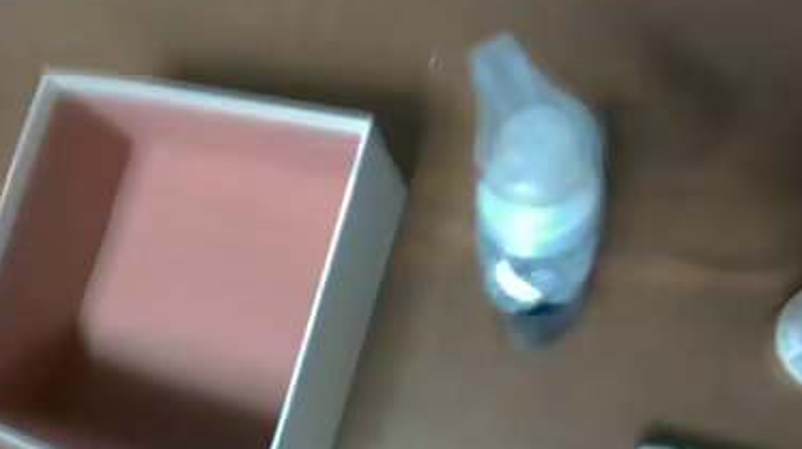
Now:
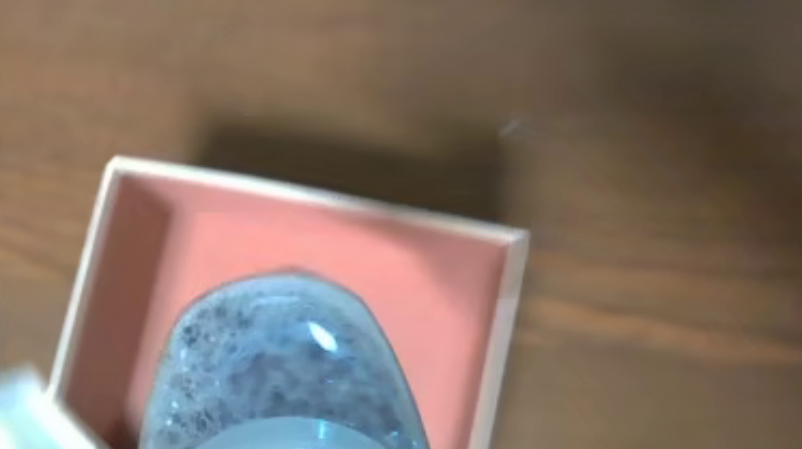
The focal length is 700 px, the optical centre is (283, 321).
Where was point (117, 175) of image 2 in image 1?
[50, 88]
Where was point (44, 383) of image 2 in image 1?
hidden
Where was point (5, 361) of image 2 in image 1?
out of view
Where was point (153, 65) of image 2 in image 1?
[131, 18]
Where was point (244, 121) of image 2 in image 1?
[199, 62]
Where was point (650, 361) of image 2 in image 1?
hidden
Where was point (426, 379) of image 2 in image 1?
hidden
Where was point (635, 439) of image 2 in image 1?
[534, 357]
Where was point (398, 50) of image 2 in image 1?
out of view
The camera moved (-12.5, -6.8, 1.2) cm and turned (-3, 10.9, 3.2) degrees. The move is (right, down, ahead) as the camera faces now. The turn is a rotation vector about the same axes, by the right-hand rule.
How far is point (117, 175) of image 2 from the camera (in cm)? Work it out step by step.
Same point in image 1: (50, 88)
Lens distortion: small
Without the rotation = (50, 88) rotated by (3, -10.9, -3.2) degrees = (-132, 42)
Parallax in x = -132 - 117 = -249 px
Pixels from centre = -132 - 283 = -415 px
Depth = (focal length * move right - pixels from centre * move ahead) / parallax = (700 * (-12.5) - (-415) * 1.2) / (-249) = (-8750 - (-498)) / (-249) = -8252 / (-249) = 33.1 cm
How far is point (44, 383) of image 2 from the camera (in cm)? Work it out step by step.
Same point in image 1: hidden, so can't triangulate
Estimated depth ≈ 42.0 cm
